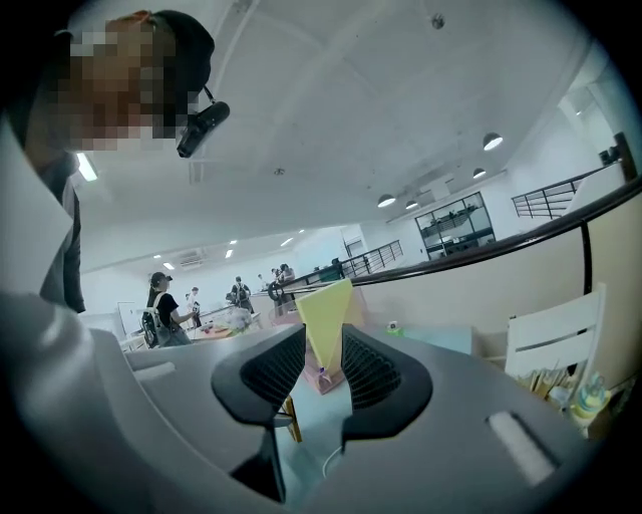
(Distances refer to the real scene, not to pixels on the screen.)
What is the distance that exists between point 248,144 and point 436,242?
7.524 meters

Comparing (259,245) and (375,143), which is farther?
(259,245)

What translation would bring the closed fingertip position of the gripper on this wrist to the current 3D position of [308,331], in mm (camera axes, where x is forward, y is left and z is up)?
(362, 40, -214)

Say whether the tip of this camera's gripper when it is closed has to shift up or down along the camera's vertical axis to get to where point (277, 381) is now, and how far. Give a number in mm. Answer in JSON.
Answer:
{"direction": "down", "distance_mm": 28}

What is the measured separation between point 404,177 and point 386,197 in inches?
76.86

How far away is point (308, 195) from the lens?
3.781 m

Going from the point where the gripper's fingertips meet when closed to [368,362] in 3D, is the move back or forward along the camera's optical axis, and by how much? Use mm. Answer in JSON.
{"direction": "back", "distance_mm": 34}

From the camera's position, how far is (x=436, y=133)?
9.408ft

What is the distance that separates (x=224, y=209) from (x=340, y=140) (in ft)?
9.126

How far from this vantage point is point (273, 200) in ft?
10.765

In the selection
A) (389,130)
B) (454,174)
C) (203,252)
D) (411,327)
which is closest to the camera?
(411,327)

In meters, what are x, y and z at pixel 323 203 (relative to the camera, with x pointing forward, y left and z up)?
(4.102, -0.030, 1.353)

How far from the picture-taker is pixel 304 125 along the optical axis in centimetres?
221.1

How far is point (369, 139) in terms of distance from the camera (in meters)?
2.862

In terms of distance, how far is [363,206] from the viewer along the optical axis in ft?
16.764

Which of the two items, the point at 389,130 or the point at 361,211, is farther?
the point at 361,211

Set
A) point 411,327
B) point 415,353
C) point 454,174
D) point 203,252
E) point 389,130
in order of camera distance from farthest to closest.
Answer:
point 203,252 → point 454,174 → point 389,130 → point 411,327 → point 415,353

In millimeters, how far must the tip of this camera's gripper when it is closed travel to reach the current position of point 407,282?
648

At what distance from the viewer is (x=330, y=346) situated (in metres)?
0.490

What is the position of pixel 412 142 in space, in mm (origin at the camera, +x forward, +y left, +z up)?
(3146, -2399, 2916)

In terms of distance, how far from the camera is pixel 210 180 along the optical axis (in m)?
2.429

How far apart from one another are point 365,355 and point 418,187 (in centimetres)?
689.8

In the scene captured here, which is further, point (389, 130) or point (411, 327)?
point (389, 130)

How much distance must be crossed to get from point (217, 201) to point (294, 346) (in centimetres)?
341.8

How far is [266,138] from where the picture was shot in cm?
218.2

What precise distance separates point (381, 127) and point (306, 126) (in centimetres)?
166.9

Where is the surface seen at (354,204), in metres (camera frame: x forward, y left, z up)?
(4.818, -1.062, 1.571)
